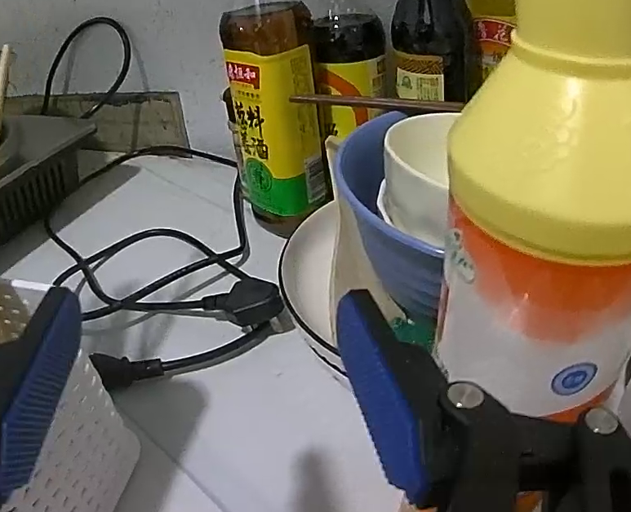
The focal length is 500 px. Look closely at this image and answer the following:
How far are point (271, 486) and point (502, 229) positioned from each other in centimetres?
20.6

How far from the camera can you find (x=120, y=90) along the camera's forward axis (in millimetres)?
547

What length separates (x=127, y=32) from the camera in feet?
1.619

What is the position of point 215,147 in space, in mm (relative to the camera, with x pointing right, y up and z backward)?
(-113, 123, -550)

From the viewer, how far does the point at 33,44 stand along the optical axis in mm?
550

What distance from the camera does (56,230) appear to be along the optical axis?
0.448 meters

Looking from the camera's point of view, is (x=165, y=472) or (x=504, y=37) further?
(x=504, y=37)

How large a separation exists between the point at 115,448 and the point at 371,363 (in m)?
0.179

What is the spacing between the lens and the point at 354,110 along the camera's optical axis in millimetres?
378

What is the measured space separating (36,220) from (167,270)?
7.26 inches

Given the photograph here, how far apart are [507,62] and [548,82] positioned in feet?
0.037

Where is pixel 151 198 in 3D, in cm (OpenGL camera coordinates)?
(-16.6, 5.7, -48.6)

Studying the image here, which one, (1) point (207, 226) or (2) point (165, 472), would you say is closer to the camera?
(2) point (165, 472)

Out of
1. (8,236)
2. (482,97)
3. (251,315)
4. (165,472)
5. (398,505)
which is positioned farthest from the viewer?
(8,236)

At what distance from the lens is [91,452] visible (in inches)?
8.07

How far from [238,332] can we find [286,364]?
0.044 meters

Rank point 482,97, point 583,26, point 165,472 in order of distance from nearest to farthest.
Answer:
point 583,26 < point 482,97 < point 165,472

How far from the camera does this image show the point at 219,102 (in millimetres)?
511

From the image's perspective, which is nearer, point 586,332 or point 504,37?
point 586,332

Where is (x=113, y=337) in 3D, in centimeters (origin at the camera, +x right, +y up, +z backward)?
(-13.9, -6.1, -33.2)

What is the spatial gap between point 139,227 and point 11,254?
0.434ft

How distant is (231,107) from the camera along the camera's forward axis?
1.311ft

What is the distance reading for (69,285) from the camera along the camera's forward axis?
380 millimetres
